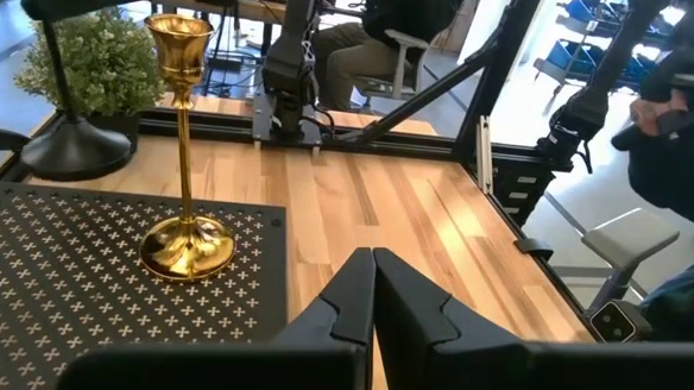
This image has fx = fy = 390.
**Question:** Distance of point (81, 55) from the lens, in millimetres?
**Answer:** 476 mm

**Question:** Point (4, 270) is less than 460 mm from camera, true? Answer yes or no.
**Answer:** yes

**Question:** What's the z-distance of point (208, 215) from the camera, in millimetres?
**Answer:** 338 mm

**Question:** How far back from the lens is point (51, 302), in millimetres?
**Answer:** 239 mm

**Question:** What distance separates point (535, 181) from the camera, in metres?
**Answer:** 0.914 m

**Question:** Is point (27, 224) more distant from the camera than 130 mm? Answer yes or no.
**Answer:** yes

